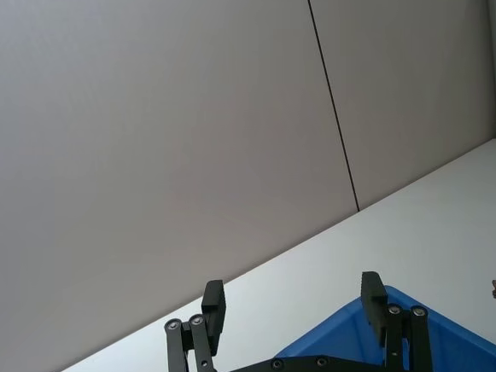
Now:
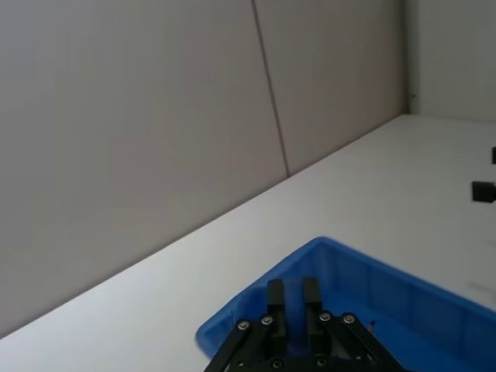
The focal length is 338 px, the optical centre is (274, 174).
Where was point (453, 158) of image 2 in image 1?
out of view
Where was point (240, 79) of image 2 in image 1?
[304, 112]
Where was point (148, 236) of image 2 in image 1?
[211, 270]
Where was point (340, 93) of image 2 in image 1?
[415, 120]
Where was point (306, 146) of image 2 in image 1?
[377, 178]
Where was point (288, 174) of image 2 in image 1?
[358, 208]
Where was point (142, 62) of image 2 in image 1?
[208, 102]
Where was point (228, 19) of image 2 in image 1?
[290, 54]
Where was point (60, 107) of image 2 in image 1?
[133, 148]
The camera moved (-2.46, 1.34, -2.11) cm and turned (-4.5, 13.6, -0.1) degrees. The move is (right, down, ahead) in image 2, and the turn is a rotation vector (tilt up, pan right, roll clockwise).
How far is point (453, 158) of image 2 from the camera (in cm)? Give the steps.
In image 1: out of view, so can't triangulate
Depth by eye ≈ 65.1 cm
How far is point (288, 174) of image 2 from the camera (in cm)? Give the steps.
In image 1: (358, 208)
Lens distortion: small
Corrected for the turn = (358, 208) rotated by (4.5, -13.6, 0.1) degrees = (276, 181)
Shift in x = 276 − 288 = -12 px
Pixels from centre = 276 − 274 = 2 px
Depth = (focal length × move right − pixels from centre × move ahead) ÷ shift = (338 × (-2.46) − 2 × (-2.11)) ÷ (-12) = (-831.48 − (-4.22)) ÷ (-12) = -827.26 ÷ (-12) = 68.9 cm
